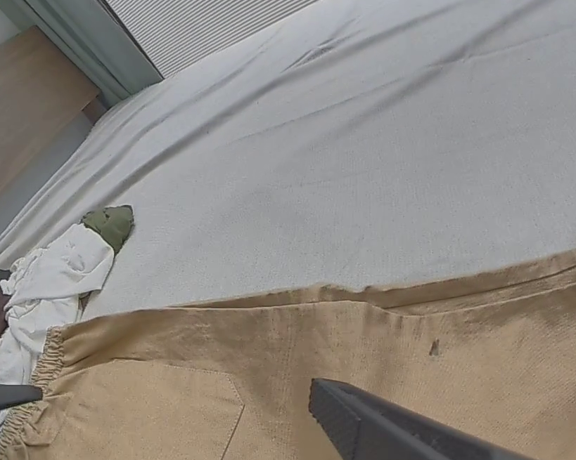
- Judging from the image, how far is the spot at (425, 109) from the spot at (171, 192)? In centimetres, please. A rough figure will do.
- 35 cm
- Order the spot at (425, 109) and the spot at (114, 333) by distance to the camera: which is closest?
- The spot at (114, 333)
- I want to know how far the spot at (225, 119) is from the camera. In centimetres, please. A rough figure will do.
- 61 cm
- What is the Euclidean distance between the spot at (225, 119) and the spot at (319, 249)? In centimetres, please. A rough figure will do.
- 38 cm
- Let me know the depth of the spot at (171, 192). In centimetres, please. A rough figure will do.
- 52 cm
